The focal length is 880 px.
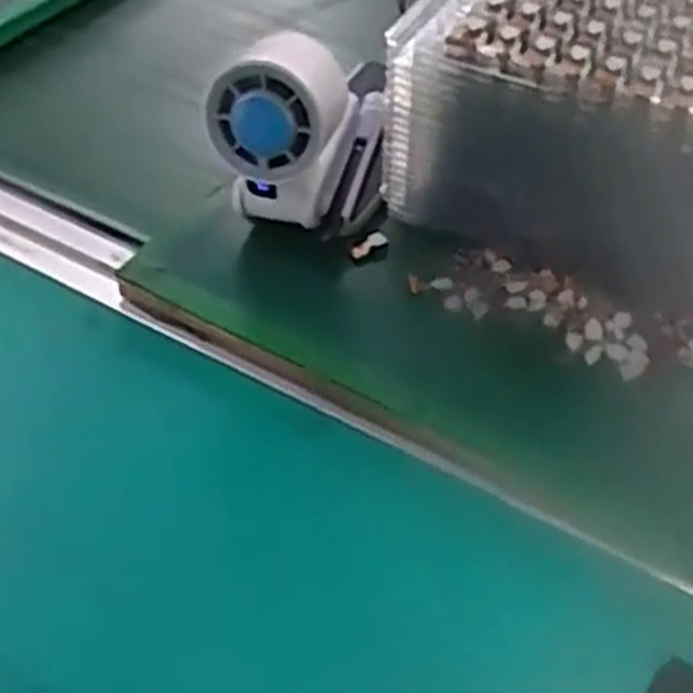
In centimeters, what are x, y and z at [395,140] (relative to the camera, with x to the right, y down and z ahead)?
(2.7, -11.2, 47.9)

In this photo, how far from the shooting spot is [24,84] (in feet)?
2.170

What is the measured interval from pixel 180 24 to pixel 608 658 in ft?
1.944

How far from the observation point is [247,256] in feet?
1.626

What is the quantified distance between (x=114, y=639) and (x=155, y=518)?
0.191ft

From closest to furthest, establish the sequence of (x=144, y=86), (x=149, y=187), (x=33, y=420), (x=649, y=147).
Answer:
(x=649, y=147), (x=33, y=420), (x=149, y=187), (x=144, y=86)

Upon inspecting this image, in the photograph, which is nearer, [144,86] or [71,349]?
[71,349]

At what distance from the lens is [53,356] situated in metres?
0.487

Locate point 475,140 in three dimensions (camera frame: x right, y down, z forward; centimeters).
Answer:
(6.8, -10.7, 45.7)

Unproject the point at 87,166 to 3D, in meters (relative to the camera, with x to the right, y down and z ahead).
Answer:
(-0.162, -0.113, 0.569)

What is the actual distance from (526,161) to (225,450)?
21.3 centimetres

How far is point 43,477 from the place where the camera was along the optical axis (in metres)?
0.457

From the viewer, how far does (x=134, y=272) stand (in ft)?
1.585

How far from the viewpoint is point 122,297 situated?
486mm

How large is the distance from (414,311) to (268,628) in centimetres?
17.8

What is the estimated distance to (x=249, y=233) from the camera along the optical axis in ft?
1.657

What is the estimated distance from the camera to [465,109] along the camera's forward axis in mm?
447

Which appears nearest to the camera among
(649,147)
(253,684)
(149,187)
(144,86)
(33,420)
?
(253,684)

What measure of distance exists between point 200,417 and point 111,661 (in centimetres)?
12.1

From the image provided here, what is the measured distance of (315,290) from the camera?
1.580ft

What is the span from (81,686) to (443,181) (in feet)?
1.002

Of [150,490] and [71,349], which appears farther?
[71,349]

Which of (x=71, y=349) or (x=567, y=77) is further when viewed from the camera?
(x=71, y=349)
